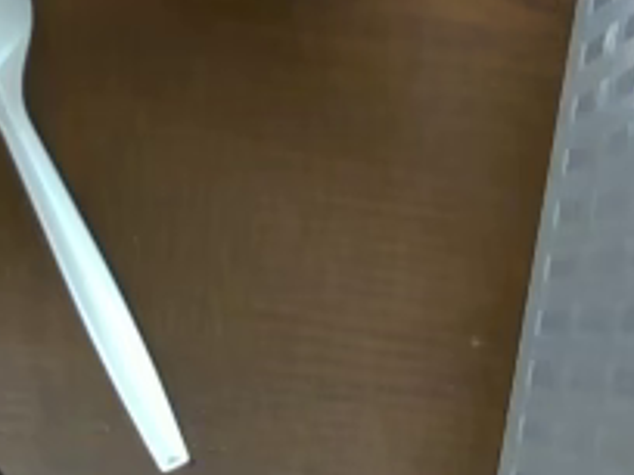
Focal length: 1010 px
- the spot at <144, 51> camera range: 0.263 metres.
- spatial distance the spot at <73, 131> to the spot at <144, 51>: 0.028 metres.
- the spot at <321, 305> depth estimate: 0.269 metres.
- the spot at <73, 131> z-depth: 0.256 metres.
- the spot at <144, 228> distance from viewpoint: 0.259 metres.
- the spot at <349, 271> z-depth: 0.272 metres.
